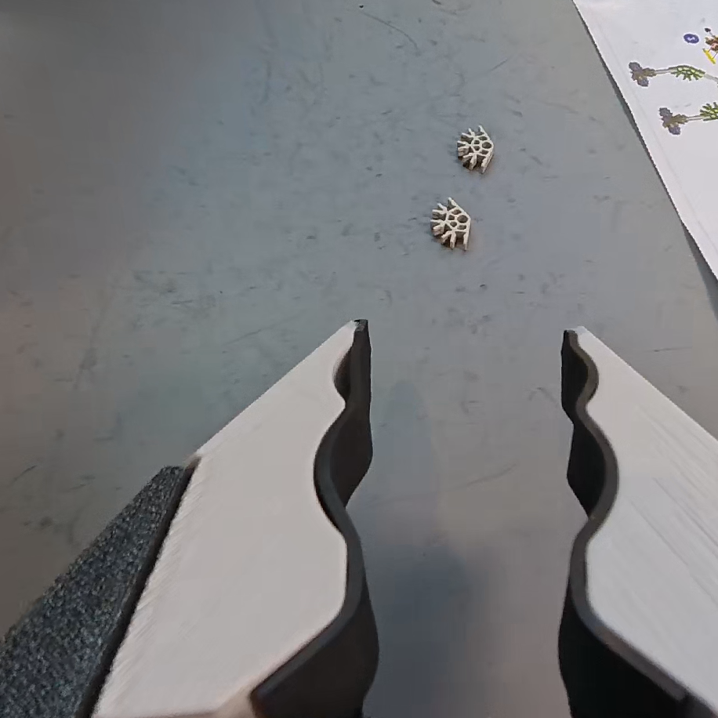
- depth margin pixel (x=284, y=5) over pixel (x=587, y=360): 199 millimeters.
- more distant of pixel (x=237, y=346) / the grey table @ (x=175, y=152): The grey table @ (x=175, y=152).
- farther from camera (pixel (x=52, y=258) vs pixel (x=301, y=85)): Pixel (x=301, y=85).
- pixel (x=580, y=629) vs pixel (x=607, y=226) closest: Pixel (x=580, y=629).
- point-to-point distance pixel (x=301, y=85)–the grey table @ (x=175, y=152): 60 millimeters.
